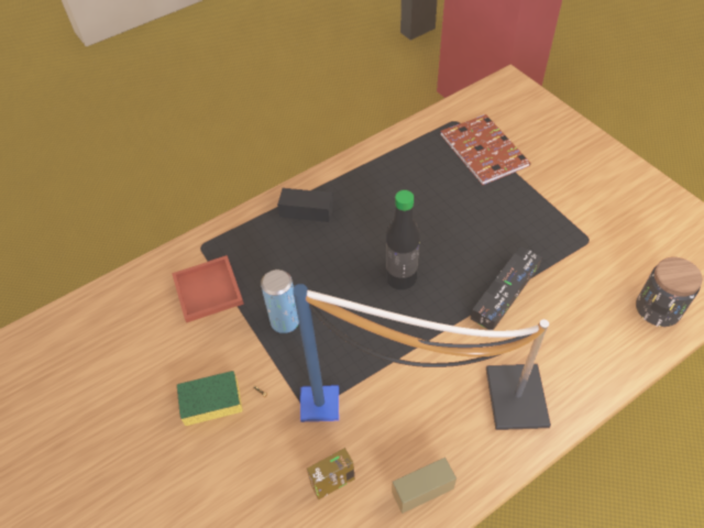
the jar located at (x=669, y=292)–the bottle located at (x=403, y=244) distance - 458 mm.
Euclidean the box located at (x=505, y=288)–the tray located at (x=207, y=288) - 566 mm.
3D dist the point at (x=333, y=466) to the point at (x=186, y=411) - 277 mm.
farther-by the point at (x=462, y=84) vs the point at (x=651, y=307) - 1591 mm.
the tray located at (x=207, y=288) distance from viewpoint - 1297 mm.
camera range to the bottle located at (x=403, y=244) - 1172 mm.
